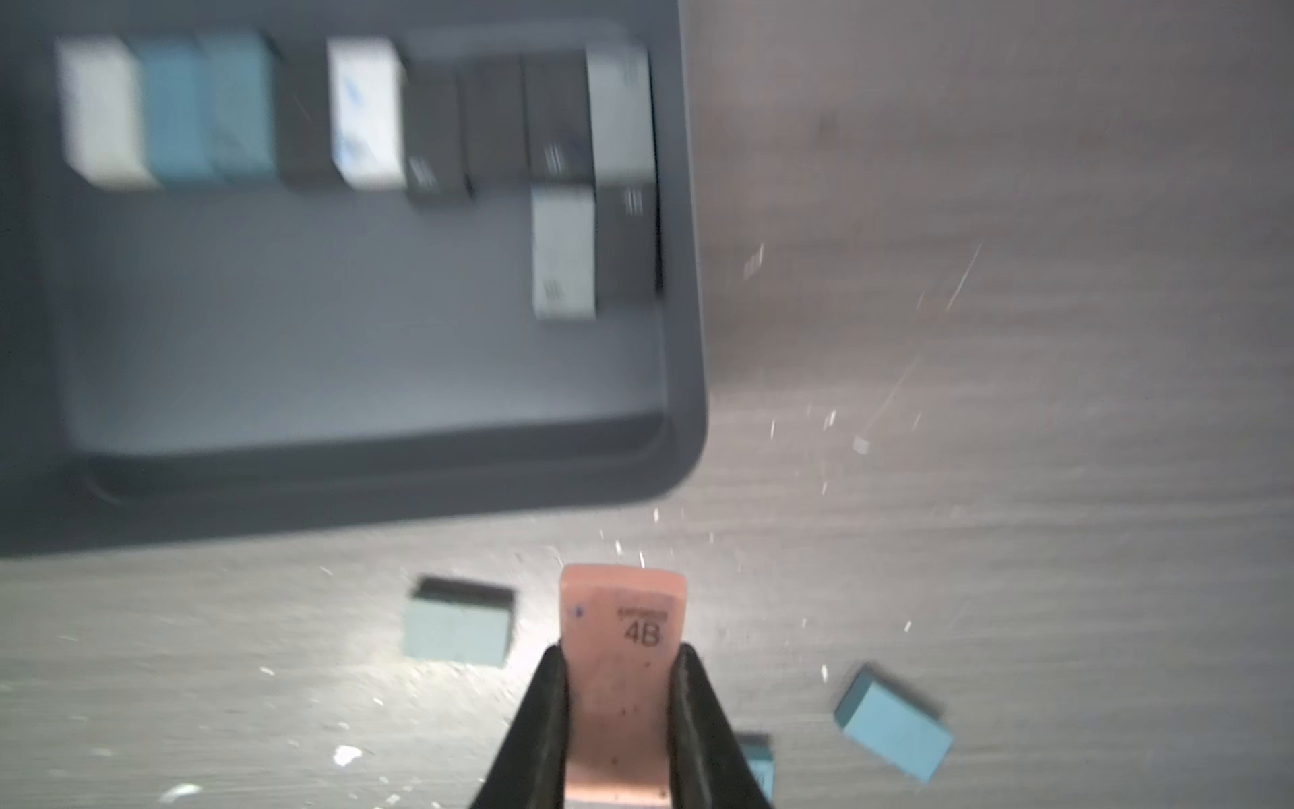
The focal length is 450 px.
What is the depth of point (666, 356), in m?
0.19
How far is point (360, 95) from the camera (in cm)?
17.4
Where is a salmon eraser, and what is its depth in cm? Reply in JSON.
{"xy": [622, 605], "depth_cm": 8.3}
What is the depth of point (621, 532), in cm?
20.0
